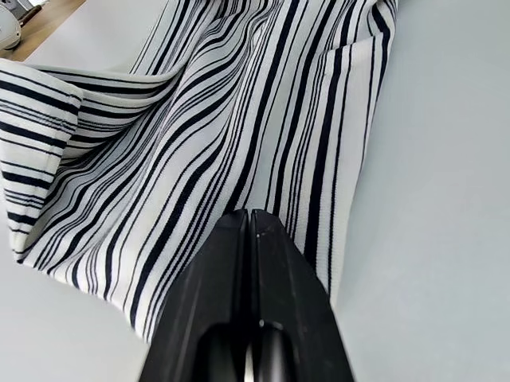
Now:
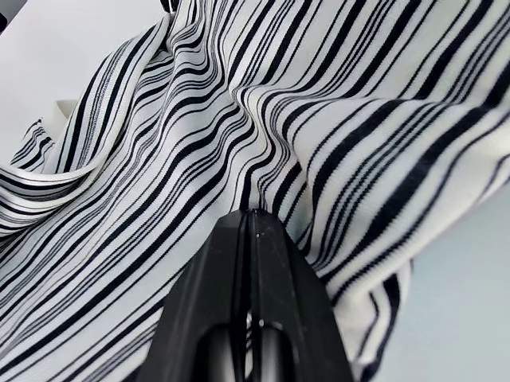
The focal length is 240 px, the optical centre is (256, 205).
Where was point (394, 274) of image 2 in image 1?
moved
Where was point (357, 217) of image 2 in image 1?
moved
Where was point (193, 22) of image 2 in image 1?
out of view
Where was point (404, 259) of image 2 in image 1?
moved
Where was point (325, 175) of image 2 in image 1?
moved
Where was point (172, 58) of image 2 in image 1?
out of view
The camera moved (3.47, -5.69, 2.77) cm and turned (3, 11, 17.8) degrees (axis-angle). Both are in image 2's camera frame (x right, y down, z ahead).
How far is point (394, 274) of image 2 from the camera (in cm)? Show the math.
In image 1: it moved, so can't triangulate
Estimated depth ≈ 5.9 cm
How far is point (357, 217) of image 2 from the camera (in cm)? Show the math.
In image 1: it moved, so can't triangulate
Estimated depth ≈ 6.3 cm
